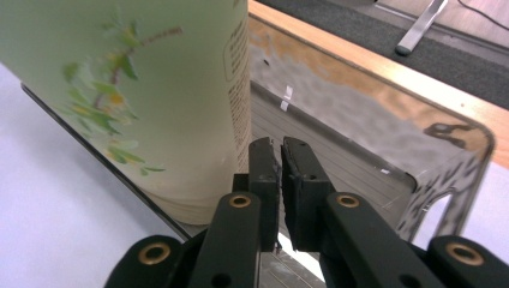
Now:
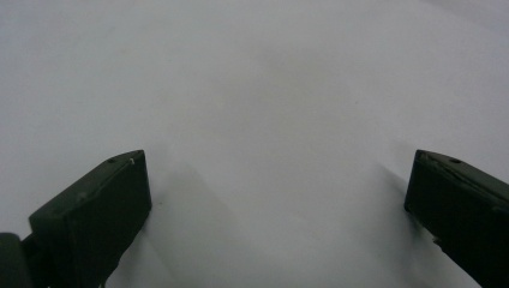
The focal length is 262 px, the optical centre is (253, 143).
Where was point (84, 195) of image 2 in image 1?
on the gripper
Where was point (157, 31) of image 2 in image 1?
out of view
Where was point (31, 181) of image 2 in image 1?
out of view
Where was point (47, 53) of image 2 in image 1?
out of view
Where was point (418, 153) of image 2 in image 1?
on the gripper
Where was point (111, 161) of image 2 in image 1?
on the gripper
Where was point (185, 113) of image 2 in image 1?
out of view
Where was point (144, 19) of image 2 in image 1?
out of view
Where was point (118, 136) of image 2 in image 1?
out of view
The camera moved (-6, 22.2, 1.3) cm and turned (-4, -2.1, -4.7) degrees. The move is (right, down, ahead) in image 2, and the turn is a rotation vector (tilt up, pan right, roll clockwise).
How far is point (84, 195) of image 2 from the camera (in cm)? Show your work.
Same point in image 1: it moves with the camera, so can't triangulate
Depth by eye ≈ 5.9 cm
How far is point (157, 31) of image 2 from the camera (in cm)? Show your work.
Same point in image 1: out of view, so can't triangulate
Depth by eye ≈ 13.5 cm
